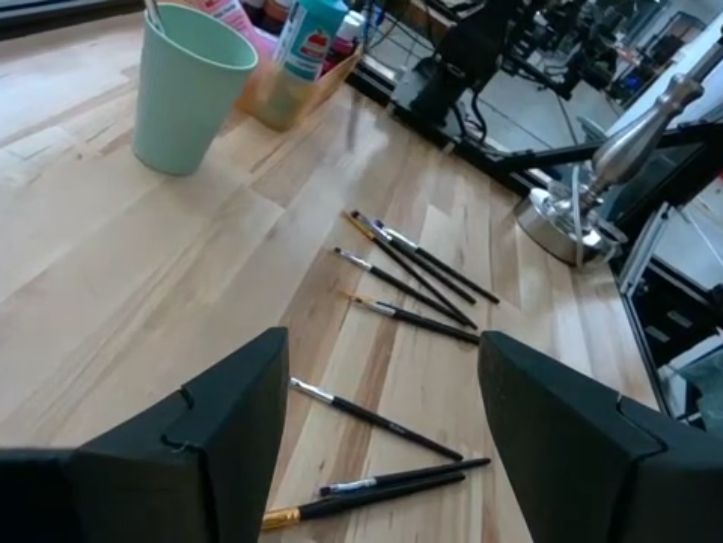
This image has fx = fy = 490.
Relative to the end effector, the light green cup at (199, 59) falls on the left.
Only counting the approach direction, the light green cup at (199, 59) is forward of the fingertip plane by 253 mm.
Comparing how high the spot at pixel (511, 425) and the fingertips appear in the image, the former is lower.
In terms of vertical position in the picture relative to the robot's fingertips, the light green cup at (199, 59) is further up.
